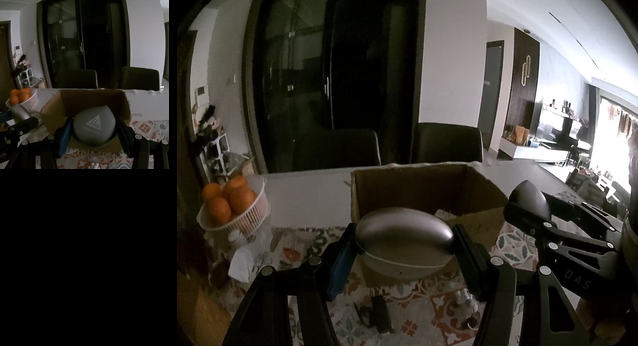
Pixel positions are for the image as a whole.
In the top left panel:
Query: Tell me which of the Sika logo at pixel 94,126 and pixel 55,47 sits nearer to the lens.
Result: The Sika logo at pixel 94,126, by the look of it.
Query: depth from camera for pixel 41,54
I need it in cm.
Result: It's 158.9 cm away.
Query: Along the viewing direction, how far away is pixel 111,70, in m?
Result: Pixel 111,70 sits about 1.548 m away.
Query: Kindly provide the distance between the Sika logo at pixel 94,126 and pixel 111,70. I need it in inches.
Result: My estimate is 61.1 in.
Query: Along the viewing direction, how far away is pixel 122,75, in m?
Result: 0.756 m, roughly.
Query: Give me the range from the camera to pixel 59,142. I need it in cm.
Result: It's 6.6 cm away.
